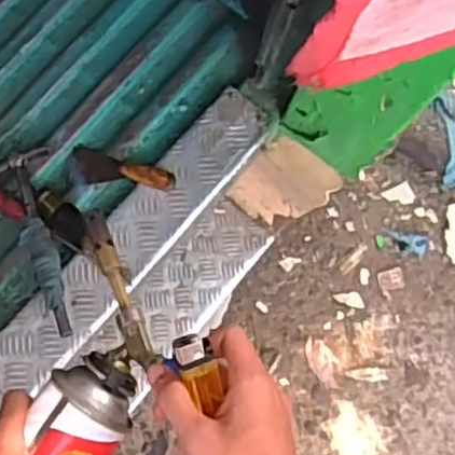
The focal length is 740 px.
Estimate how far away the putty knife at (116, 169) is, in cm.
96.3
